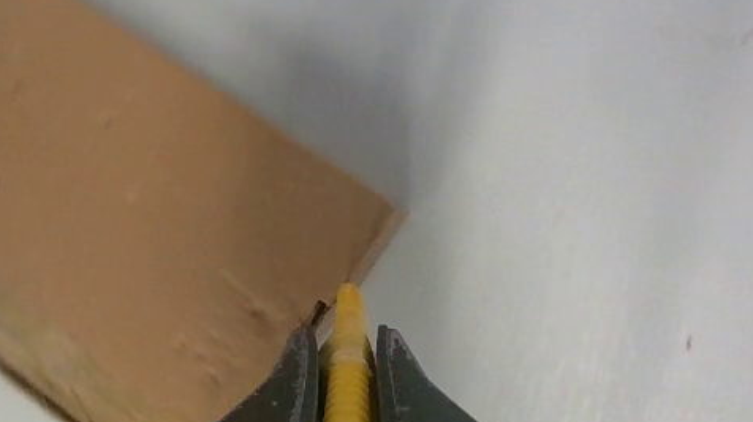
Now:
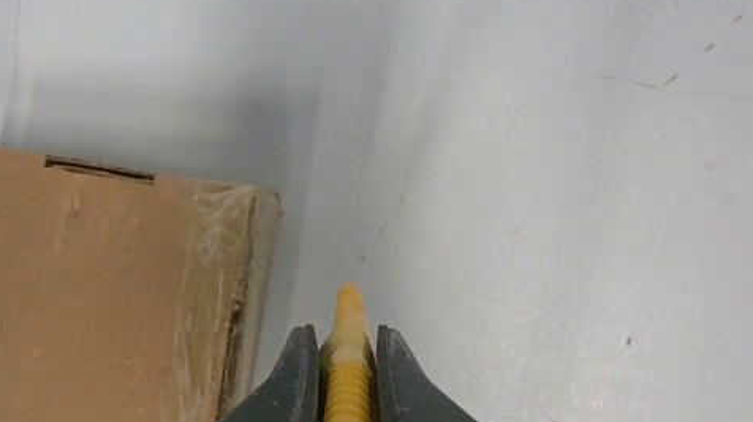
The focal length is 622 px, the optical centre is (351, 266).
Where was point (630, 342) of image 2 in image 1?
[690, 345]
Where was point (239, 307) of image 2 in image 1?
moved
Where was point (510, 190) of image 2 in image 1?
[554, 169]
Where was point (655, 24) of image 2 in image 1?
out of view
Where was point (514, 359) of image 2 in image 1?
[555, 360]
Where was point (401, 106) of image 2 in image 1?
[430, 74]
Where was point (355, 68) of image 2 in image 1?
[378, 31]
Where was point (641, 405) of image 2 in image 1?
[700, 415]
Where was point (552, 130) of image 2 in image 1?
[605, 99]
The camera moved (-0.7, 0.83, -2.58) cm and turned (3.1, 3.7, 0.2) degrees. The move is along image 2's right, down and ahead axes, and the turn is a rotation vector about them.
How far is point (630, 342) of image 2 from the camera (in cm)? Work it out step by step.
In image 1: (690, 345)
Lens distortion: small
Corrected for the turn = (690, 345) rotated by (-3.1, -3.7, -0.2) degrees = (642, 375)
Shift in y = 375 - 342 = 33 px
Pixels from centre = 375 - 266 = 109 px
Depth = (focal length * move down - pixels from centre * move ahead) / shift = (622 * 0.83 - 109 * (-2.58)) / 33 = (516.26 - (-281.22)) / 33 = 797.48 / 33 = 24.2 cm
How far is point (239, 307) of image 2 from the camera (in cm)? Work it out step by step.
In image 1: it moved, so can't triangulate
Estimated depth ≈ 24.0 cm
